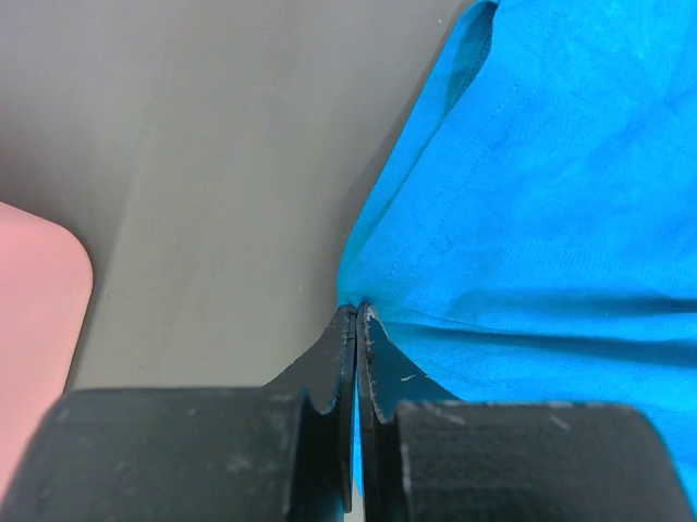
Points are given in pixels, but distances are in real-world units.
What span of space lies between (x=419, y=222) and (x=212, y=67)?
108 millimetres

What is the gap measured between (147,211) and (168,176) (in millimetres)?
18

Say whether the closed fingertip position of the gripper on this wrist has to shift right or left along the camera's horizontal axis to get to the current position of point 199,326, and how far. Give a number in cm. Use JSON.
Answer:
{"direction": "left", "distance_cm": 7.0}

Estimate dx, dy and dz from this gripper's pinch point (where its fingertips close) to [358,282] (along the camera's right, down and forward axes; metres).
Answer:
(0.001, -0.011, 0.024)

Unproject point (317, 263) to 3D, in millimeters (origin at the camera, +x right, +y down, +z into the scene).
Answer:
(-16, 1, 181)

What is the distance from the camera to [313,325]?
185 mm

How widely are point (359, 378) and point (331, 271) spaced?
9.8 centimetres

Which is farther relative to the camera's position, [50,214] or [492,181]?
[50,214]

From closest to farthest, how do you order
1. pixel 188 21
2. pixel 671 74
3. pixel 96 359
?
pixel 671 74 → pixel 188 21 → pixel 96 359

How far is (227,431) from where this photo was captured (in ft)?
0.11

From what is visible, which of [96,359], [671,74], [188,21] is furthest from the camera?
[96,359]

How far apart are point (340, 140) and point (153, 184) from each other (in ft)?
0.28

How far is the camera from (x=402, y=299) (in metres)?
0.17

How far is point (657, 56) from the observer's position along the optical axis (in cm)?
15.2

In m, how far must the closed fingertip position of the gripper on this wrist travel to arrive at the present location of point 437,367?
0.05

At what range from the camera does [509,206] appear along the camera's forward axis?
0.16m

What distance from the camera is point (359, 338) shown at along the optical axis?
11.0cm

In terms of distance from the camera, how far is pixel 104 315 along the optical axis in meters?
0.19

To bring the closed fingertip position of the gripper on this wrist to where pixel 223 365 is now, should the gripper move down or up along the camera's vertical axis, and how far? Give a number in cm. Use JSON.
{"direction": "down", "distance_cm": 2.8}

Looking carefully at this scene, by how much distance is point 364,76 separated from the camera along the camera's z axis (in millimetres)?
171

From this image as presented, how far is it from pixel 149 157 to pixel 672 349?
9.01 inches

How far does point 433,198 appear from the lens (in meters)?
0.17

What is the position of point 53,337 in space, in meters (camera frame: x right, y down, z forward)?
(-0.124, 0.032, 0.174)

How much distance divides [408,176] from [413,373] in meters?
0.10

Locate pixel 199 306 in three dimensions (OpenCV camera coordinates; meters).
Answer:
(-0.069, 0.020, 0.189)

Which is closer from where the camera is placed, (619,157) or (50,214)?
(619,157)
